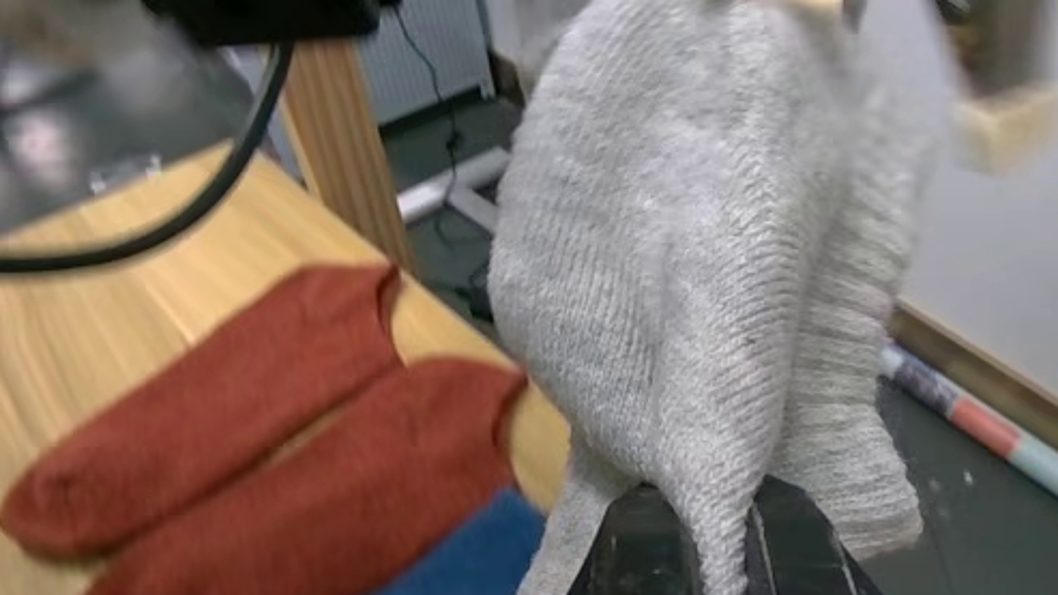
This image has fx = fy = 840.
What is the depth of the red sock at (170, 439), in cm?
35.1
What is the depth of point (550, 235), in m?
0.105
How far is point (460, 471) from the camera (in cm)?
33.4
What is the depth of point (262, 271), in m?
0.428
